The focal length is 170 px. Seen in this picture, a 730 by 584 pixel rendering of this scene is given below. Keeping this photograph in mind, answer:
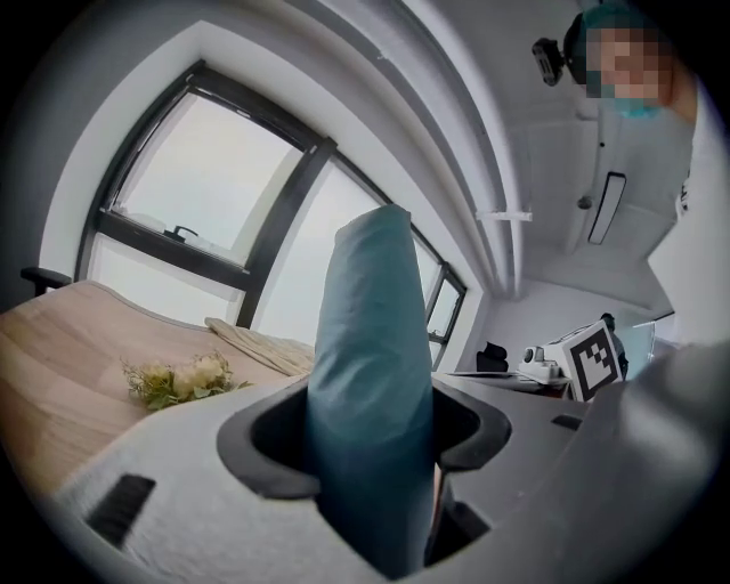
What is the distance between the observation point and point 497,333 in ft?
8.846

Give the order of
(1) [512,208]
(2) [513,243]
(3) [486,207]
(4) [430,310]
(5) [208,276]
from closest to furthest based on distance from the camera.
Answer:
(5) [208,276] → (1) [512,208] → (3) [486,207] → (2) [513,243] → (4) [430,310]

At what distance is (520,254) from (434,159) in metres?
1.344

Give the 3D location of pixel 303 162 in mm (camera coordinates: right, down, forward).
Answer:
(-328, -685, 772)

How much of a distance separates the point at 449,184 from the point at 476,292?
1888mm

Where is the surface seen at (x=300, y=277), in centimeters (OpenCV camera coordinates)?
(-38.8, -7.4, 99.6)

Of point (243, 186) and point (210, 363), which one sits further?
point (243, 186)

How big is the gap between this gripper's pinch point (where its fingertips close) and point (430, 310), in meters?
1.913

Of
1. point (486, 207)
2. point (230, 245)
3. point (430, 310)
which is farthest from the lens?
point (430, 310)

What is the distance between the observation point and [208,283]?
669mm

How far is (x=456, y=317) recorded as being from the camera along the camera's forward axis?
8.131ft

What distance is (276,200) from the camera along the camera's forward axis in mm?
746

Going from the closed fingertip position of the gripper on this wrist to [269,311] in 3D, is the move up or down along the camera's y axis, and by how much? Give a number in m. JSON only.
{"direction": "down", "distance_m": 0.073}

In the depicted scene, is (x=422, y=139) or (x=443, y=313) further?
(x=443, y=313)

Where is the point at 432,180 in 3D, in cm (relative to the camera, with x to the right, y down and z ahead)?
(46.6, -75.7, 103.1)

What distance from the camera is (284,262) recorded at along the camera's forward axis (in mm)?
919

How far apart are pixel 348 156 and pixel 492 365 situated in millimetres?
2401

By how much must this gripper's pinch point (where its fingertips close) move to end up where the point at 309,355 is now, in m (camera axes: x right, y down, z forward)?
(-0.217, 0.192, 0.498)

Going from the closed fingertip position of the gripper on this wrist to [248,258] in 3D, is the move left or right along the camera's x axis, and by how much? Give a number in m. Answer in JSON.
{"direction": "left", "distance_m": 0.575}

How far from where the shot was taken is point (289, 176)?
76.7cm

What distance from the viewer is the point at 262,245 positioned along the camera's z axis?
0.746 m

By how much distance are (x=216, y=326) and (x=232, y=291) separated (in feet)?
1.201

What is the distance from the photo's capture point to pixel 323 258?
1.061 metres

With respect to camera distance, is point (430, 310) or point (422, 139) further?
point (430, 310)

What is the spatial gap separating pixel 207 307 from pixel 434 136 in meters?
1.551

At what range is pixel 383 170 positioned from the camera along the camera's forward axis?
92.9 centimetres

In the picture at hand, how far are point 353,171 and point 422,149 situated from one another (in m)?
0.476
